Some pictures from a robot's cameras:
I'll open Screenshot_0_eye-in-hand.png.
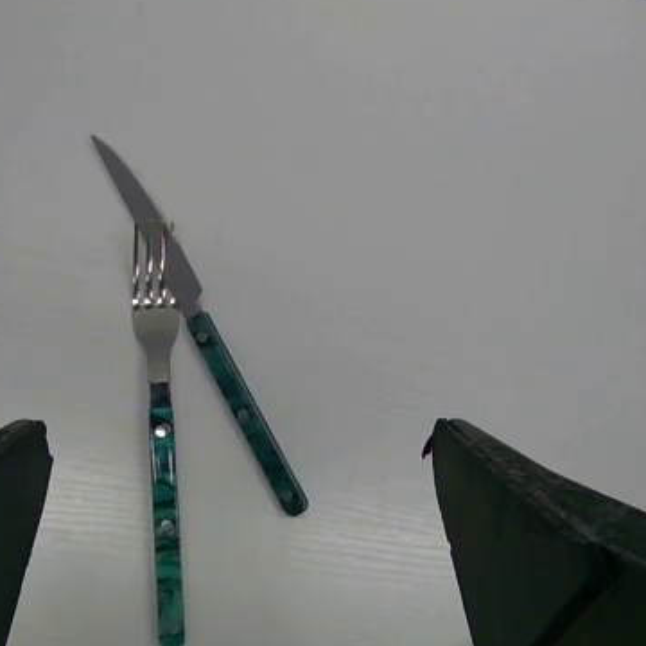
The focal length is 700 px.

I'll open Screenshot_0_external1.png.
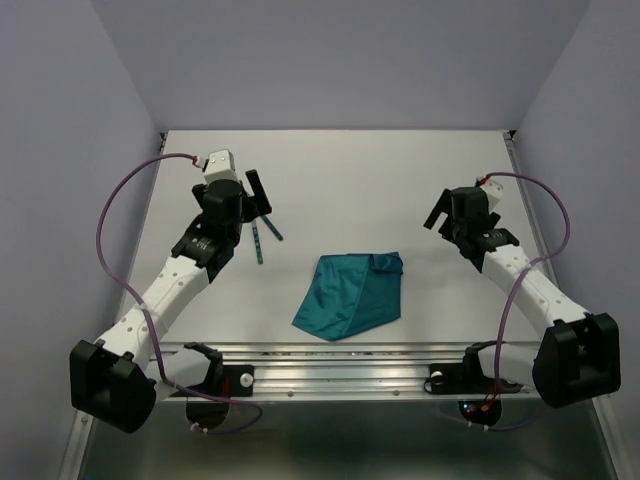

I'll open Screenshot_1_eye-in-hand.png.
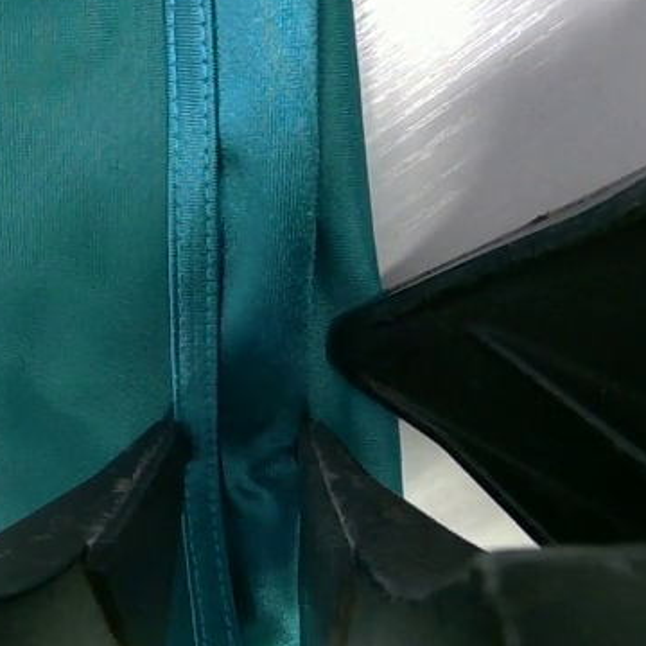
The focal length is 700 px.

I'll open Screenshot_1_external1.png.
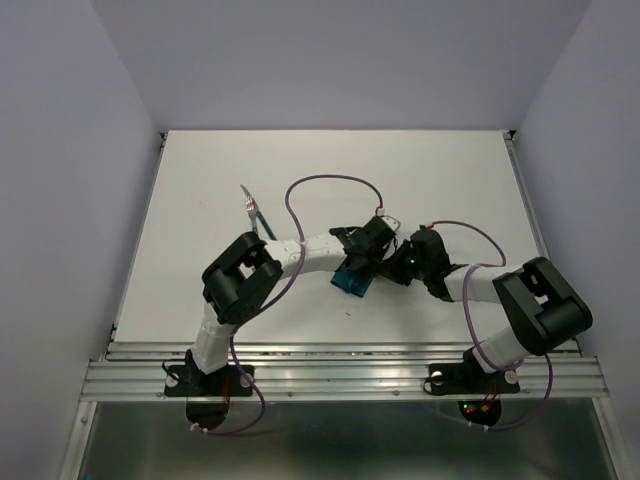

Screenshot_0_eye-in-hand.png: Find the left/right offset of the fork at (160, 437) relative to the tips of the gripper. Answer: Left by 4.6 cm
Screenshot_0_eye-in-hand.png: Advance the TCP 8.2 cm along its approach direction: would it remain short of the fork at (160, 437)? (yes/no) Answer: Yes
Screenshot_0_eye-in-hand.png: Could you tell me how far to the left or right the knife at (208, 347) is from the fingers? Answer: Left by 2.4 cm
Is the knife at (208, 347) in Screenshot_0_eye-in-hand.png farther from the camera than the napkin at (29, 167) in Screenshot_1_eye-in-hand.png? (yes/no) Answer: Yes
